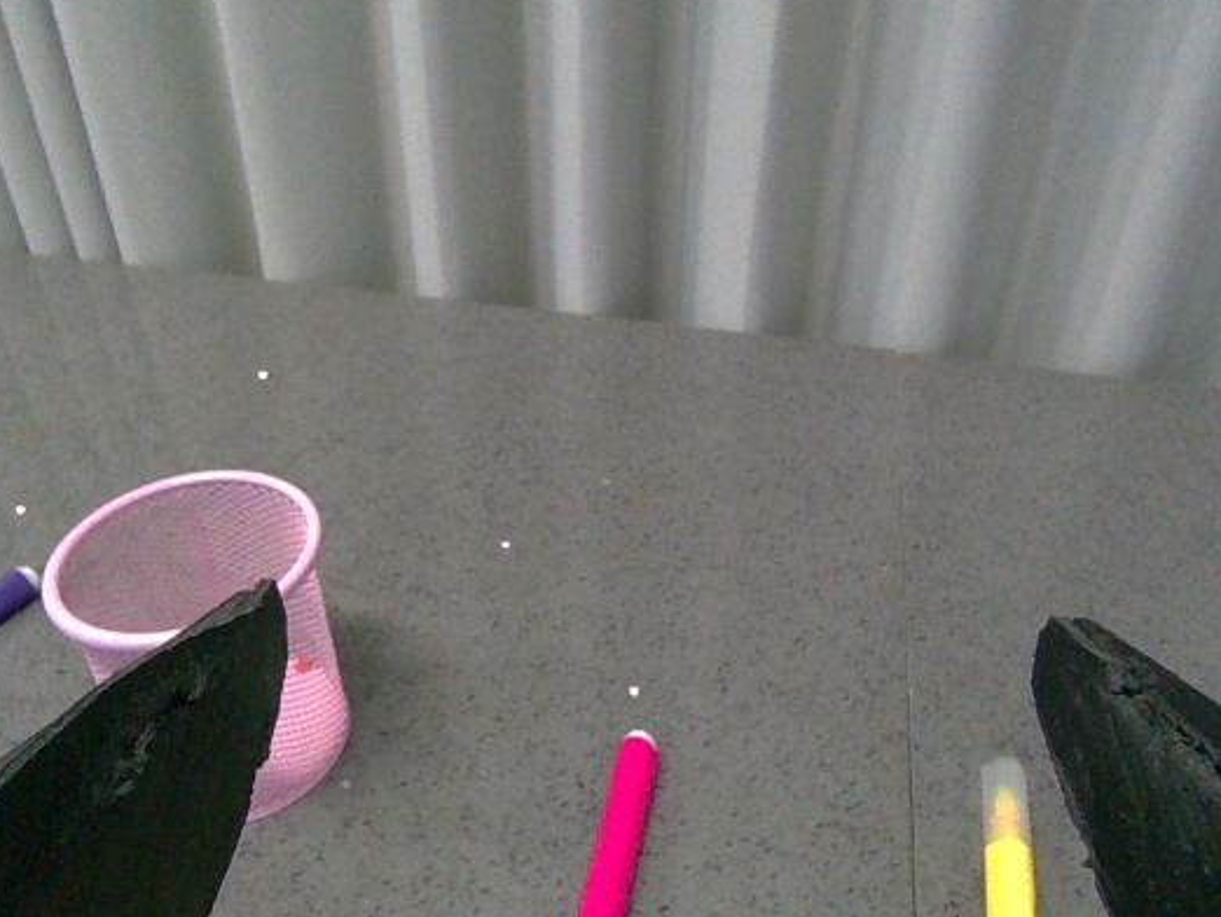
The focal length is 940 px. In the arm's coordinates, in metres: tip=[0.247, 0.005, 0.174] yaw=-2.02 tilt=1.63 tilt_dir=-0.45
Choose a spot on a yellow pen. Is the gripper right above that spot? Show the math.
Yellow pen: at (1006, 883)
Where the gripper would land: below the picture
Offset right in the picture ≈ 0.122 m
Offset up in the picture ≈ 0.121 m
Picture right, in the arm's axes = (cos(yaw), sin(yaw)) = (cos(-2.02), sin(-2.02)) = (-0.434, -0.901)
Picture up, in the arm's axes = (-sin(yaw), cos(yaw)) = (0.901, -0.434)
Move = offset right * picture right + offset up * picture up = 0.122 * (-0.434, -0.901) + 0.121 * (0.901, -0.434) = (0.056, -0.162) m
Goal = tip + move = (0.247, 0.005) + (0.056, -0.162) = (0.303, -0.157) m
Length of the move = sqrt(0.056^2 + (-0.162)^2) = 0.171 m
Lined up (within 0.02 m)? 0.171 >= 0.02, so no
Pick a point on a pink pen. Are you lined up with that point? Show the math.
Pink pen: at (616, 847)
Where the gripper would land: below the picture
Offset right in the picture ≈ -0.005 m
Offset up in the picture ≈ 0.136 m
Picture right, in the arm's axes = (cos(yaw), sin(yaw)) = (cos(-2.02), sin(-2.02)) = (-0.434, -0.901)
Picture up, in the arm's axes = (-sin(yaw), cos(yaw)) = (0.901, -0.434)
Move = offset right * picture right + offset up * picture up = -0.005 * (-0.434, -0.901) + 0.136 * (0.901, -0.434) = (0.125, -0.055) m
Goal = tip + move = (0.247, 0.005) + (0.125, -0.055) = (0.372, -0.050) m
Length of the move = sqrt(0.125^2 + (-0.055)^2) = 0.137 m
Lined up (within 0.02 m)? 0.137 >= 0.02, so no
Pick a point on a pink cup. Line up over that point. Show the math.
Pink cup: at (190, 567)
Where the gripper would land: below the picture
Offset right in the picture ≈ -0.164 m
Offset up in the picture ≈ 0.213 m
Picture right, in the arm's axes = (cos(yaw), sin(yaw)) = (cos(-2.02), sin(-2.02)) = (-0.434, -0.901)
Picture up, in the arm's axes = (-sin(yaw), cos(yaw)) = (0.901, -0.434)
Move = offset right * picture right + offset up * picture up = -0.164 * (-0.434, -0.901) + 0.213 * (0.901, -0.434) = (0.263, 0.055) m
Goal = tip + move = (0.247, 0.005) + (0.263, 0.055) = (0.510, 0.060) m
Length of the move = sqrt(0.263^2 + 0.055^2) = 0.269 m
Lined up before moving (within 0.02 m)? 0.269 >= 0.02, so no
